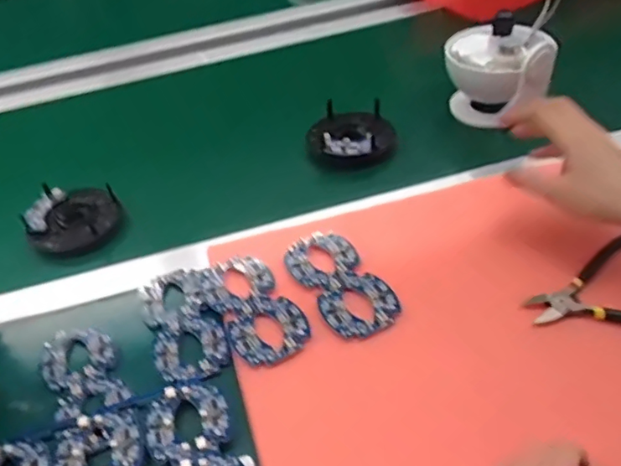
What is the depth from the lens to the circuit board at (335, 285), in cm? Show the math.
Edges: (300, 239), (381, 330)
Actual span across the view ≈ 11.1 cm
Span in the image = √((381 - 300)² + (330 - 239)²) = 122 px
Focal length ≈ 550 px
Depth = focal length × actual span / span in the image = 550 × 11.1 / 122 = 50.0 cm
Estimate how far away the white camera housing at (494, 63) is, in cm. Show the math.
Edges: (499, 13), (499, 128)
Actual span across the view ≈ 13.9 cm
Span in the image = 128 - 13 = 115 px
Depth = focal length × actual span / span in the image = 550 × 13.9 / 115 = 66.5 cm
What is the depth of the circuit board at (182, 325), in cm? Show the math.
Edges: (173, 271), (198, 380)
Actual span across the view ≈ 10.1 cm
Span in the image = √((198 - 173)² + (380 - 271)²) = 112 px
Depth = focal length × actual span / span in the image = 550 × 10.1 / 112 = 49.6 cm
